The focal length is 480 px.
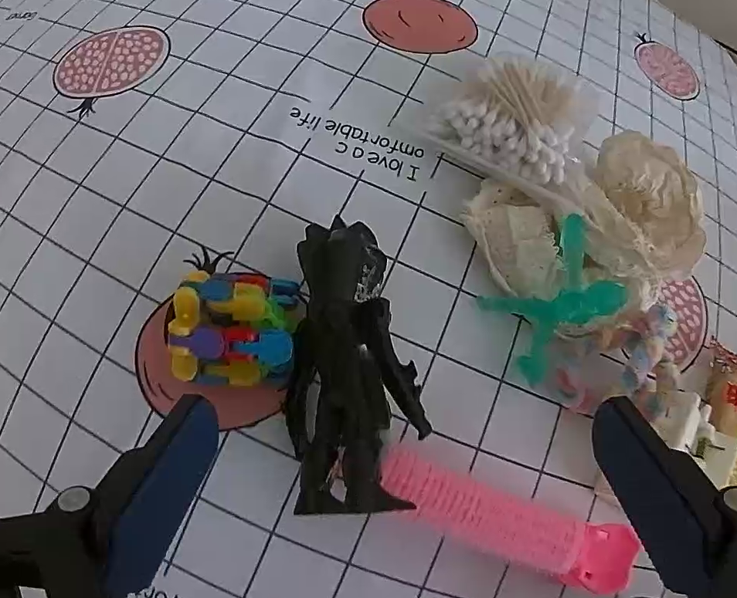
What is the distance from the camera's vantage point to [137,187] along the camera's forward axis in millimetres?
189

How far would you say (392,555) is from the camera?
155 millimetres

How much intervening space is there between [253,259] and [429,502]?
4.43 inches

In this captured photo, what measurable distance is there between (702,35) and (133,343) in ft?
1.648

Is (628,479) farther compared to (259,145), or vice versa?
(259,145)

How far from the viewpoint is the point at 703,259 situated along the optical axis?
22.0 centimetres

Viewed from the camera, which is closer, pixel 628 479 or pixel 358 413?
pixel 628 479

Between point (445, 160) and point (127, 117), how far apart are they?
0.519ft

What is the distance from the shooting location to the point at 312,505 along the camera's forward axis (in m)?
0.139

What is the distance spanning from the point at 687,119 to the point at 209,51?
0.313 meters

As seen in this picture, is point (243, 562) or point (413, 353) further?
point (413, 353)

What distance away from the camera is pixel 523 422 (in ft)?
0.585

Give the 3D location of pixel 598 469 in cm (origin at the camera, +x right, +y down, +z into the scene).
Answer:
(9.5, 7.4, 17.4)

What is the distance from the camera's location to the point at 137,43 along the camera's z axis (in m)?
0.217

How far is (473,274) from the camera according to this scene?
197mm

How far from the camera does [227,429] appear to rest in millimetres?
163

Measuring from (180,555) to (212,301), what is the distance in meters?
0.095

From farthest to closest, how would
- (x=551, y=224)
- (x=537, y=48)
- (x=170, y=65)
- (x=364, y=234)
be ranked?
(x=537, y=48) > (x=170, y=65) > (x=551, y=224) > (x=364, y=234)

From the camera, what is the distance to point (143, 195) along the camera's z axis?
188 mm

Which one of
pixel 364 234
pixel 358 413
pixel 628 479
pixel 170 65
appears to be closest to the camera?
pixel 628 479

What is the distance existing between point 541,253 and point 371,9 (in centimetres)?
18.2

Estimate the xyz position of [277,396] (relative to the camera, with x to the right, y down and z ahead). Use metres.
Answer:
(-0.033, 0.036, 0.169)

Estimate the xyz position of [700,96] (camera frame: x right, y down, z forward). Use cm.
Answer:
(25.4, -15.4, 27.5)
